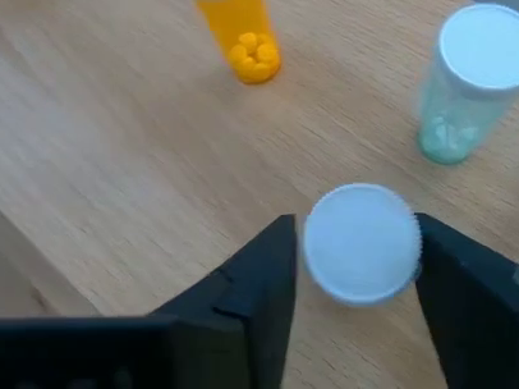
**Question:** Can the hand, opened 1 centimeter, get around the white-capped bottle at x=361, y=242? (yes/no)
**Answer:** no

**Question:** How far is the white-capped bottle at x=361, y=242 from me, looking through this camera, in centimetres?
**Answer:** 8.8 centimeters

**Question:** Given the orange bottle at x=225, y=5 and the pale green bottle at x=474, y=88, return the one closer to the camera.
**Answer:** the pale green bottle

